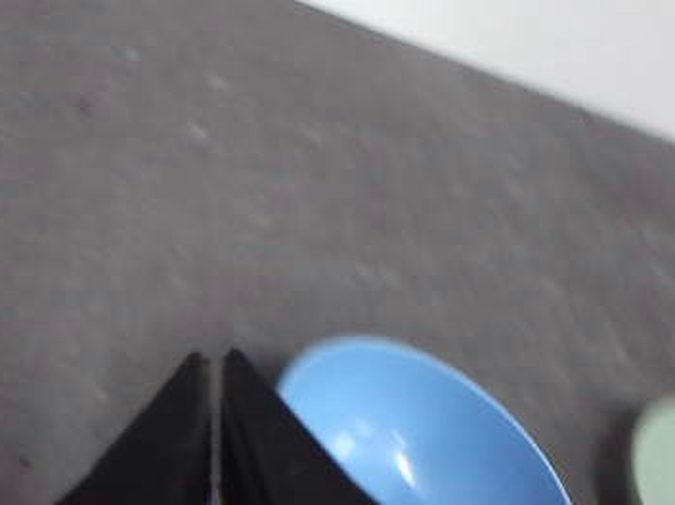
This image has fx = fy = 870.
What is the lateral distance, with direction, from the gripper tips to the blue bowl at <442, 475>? right 3.8 inches
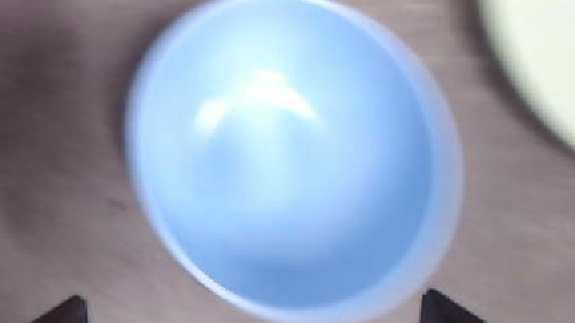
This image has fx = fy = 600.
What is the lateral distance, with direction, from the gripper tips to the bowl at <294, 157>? right 0.7 inches
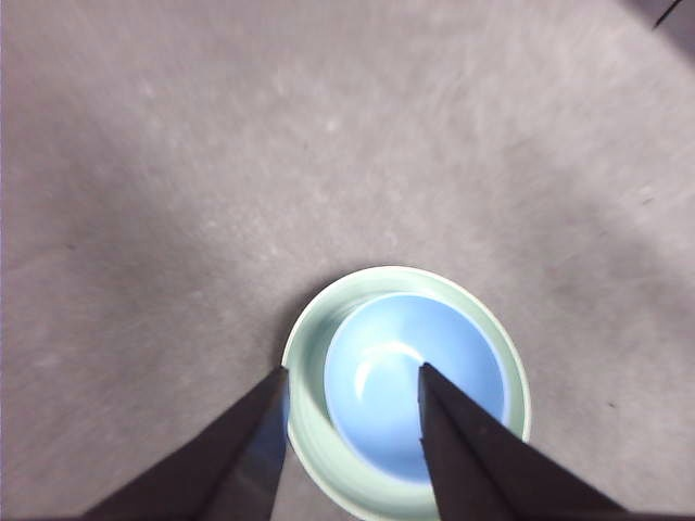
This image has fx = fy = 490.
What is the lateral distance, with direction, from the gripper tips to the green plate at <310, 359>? left 1.5 inches
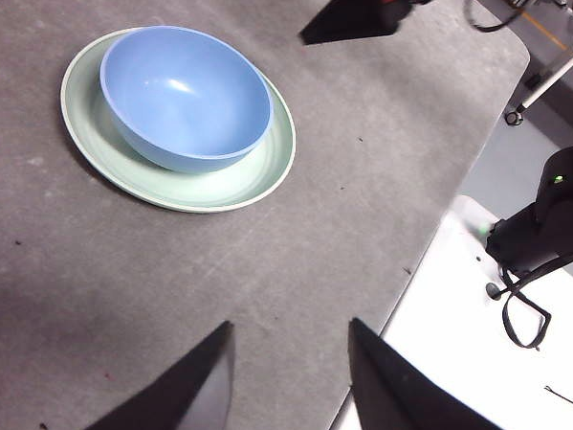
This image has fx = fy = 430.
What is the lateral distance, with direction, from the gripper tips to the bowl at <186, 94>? left 4.0 inches
